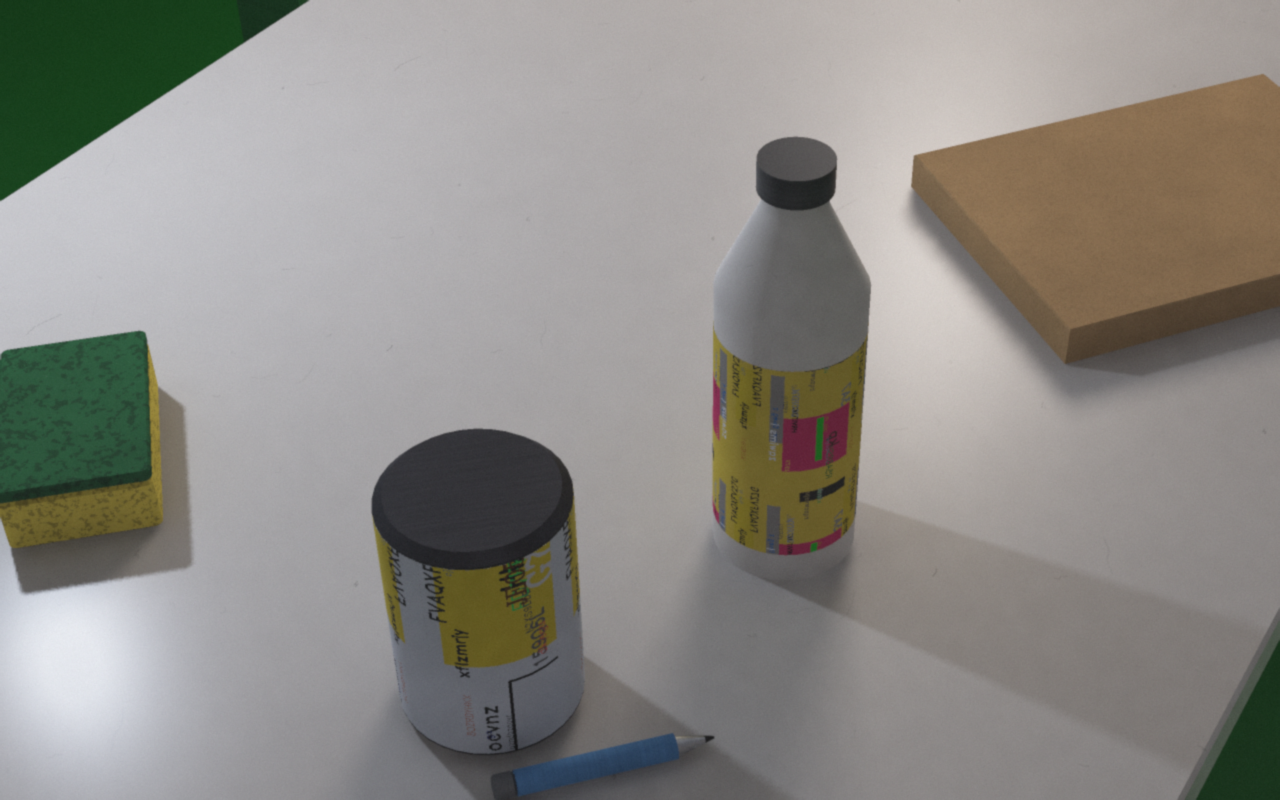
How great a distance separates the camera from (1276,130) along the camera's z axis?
3.402ft

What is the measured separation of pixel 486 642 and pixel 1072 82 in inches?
22.94

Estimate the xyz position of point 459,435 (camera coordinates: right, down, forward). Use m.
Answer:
(-0.068, 0.013, 0.727)

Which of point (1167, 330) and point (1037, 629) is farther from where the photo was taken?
point (1167, 330)

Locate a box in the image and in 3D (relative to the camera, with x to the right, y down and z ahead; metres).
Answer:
(1124,215), at (0.245, -0.093, 0.980)

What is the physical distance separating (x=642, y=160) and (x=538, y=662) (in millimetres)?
416

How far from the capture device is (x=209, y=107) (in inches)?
44.06

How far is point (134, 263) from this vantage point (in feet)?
3.292

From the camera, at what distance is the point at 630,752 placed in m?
0.737

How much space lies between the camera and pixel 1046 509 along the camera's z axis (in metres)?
0.848

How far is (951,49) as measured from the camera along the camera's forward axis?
1151 mm

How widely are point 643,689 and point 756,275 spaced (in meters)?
0.174

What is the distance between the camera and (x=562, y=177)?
3.464 feet

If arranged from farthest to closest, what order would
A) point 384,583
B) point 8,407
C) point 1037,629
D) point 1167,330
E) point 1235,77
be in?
1. point 1235,77
2. point 1167,330
3. point 8,407
4. point 1037,629
5. point 384,583

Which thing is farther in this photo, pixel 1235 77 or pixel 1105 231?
pixel 1235 77

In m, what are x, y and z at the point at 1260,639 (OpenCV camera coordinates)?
(0.253, 0.097, 0.788)

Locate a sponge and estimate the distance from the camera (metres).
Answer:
(79, 439), 0.847 metres

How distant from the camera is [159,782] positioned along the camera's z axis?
0.744 metres

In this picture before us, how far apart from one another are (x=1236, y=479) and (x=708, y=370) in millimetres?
247
